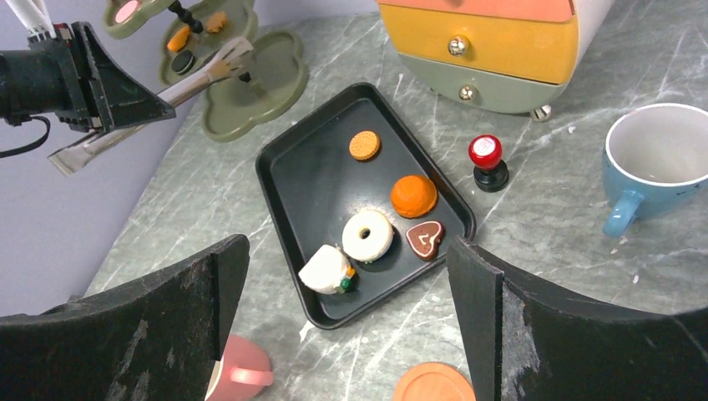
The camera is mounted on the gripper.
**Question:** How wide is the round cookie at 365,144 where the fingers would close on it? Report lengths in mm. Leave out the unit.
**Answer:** 49

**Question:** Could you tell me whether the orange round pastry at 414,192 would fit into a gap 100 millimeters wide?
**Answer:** Yep.

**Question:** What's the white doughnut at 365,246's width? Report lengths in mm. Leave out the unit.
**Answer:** 68

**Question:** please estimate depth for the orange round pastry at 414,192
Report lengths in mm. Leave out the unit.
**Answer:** 467

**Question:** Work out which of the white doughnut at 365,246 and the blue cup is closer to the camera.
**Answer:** blue cup

